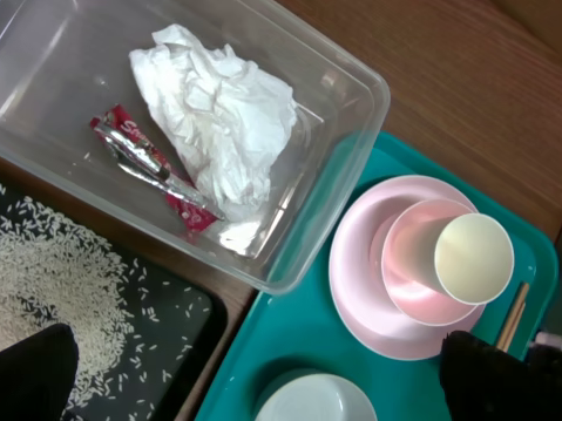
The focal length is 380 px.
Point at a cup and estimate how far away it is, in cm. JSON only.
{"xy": [453, 255], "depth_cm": 32.6}
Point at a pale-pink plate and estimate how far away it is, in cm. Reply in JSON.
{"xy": [398, 338], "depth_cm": 39.4}
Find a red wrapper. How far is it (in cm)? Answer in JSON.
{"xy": [197, 217], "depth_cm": 34.3}
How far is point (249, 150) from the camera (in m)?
0.332
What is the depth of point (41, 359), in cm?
8.0
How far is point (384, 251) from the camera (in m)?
0.347
